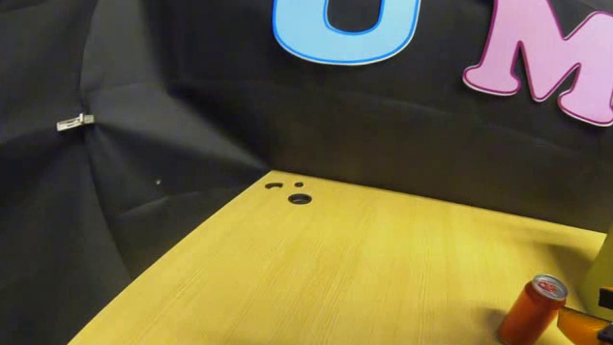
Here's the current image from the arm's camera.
Q: Straight-line distance, the can at pixel (531, 311) to the bare wooden table at pixel (344, 292)?
A: Approx. 26.7 cm.
Q: Say the depth of the can at pixel (531, 311).
A: Approx. 26.3 cm.
Q: What is the true 3D distance from the spot at (510, 198) to the spot at (415, 174)?
A: Approx. 24.8 cm.
Q: Which of the spot at (381, 41) or the bare wooden table at pixel (344, 292) is the shorter distance from the camera?
A: The bare wooden table at pixel (344, 292).
Q: I need the actual distance from the spot at (611, 173) to the spot at (535, 289), not the on-screen one.
A: Approx. 49.4 cm.
Q: I need to know which is nearer the camera, the spot at (380, 126) or the spot at (535, 289).
A: The spot at (535, 289).
Q: What's the as-the-crow-flies distance from the spot at (380, 126) to the spot at (381, 41)?
A: Approx. 20.9 cm.
Q: Camera distance of the spot at (510, 198)?
A: Approx. 61.9 cm.
